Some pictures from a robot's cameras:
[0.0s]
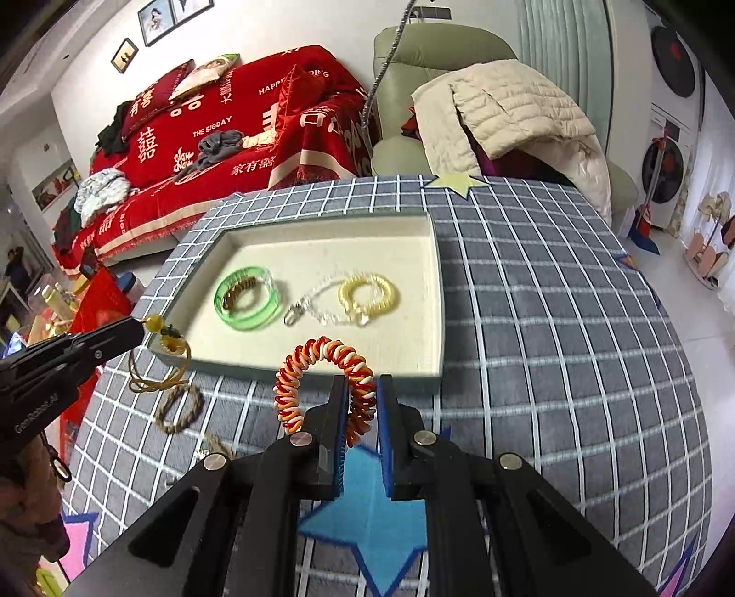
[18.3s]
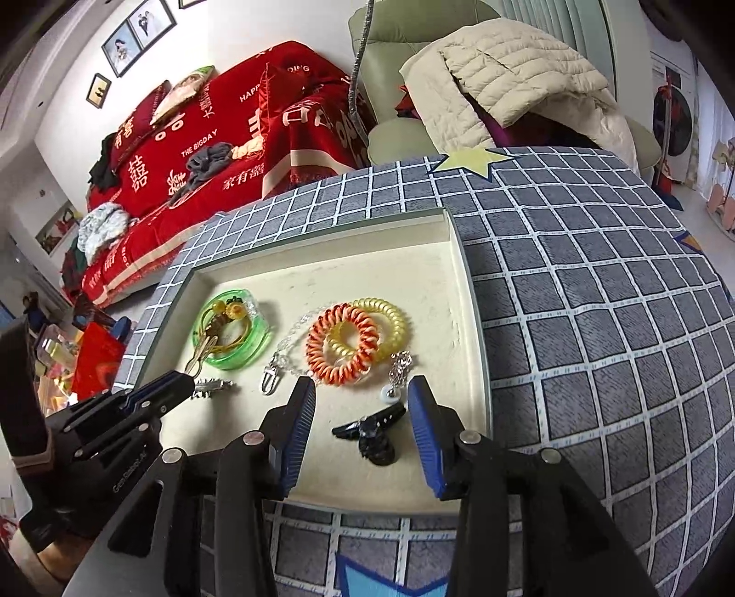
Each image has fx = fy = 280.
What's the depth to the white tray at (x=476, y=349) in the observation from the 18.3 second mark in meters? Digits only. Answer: 0.147
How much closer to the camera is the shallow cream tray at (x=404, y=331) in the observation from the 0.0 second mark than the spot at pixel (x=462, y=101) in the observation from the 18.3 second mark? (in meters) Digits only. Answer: 0.183
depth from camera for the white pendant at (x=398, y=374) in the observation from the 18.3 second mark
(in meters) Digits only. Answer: 0.173
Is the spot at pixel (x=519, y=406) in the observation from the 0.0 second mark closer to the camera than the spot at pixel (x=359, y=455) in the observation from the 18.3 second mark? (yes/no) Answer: No
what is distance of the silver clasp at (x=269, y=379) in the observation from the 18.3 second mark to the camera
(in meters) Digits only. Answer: 0.201
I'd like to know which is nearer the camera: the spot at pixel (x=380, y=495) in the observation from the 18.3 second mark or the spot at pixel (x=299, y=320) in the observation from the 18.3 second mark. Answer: spot at pixel (x=380, y=495) in the observation from the 18.3 second mark
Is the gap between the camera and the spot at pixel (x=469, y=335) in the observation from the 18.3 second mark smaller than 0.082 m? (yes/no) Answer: No
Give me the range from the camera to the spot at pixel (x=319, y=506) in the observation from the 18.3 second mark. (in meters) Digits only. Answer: 0.109
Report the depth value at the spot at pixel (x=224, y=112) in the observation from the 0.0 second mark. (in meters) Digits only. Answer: 1.222
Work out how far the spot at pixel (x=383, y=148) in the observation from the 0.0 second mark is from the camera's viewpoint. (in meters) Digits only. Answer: 0.750
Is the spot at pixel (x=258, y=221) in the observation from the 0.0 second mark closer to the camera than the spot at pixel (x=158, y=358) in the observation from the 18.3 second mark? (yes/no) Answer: No
